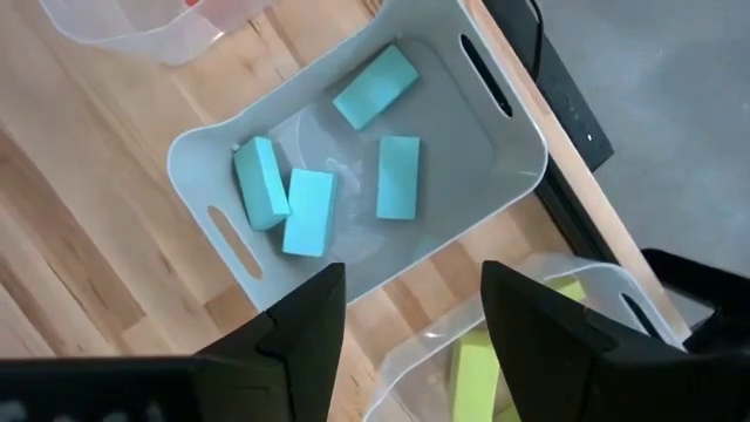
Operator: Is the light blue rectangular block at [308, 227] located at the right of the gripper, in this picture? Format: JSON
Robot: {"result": false}
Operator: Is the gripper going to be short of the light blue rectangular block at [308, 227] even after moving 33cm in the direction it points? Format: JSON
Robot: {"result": false}
